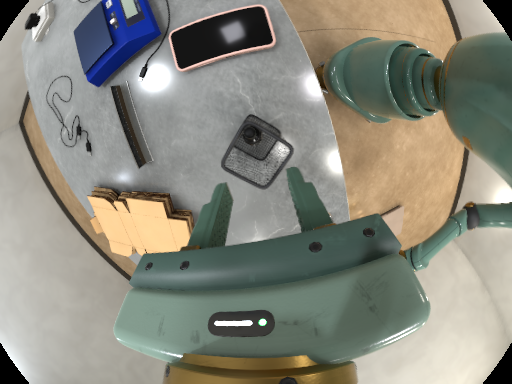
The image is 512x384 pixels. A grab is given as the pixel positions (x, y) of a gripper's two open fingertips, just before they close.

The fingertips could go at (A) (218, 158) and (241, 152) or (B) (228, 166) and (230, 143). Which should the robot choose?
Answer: A

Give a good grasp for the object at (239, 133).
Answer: [[225, 134], [285, 168]]

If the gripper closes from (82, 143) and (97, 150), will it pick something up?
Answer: Yes

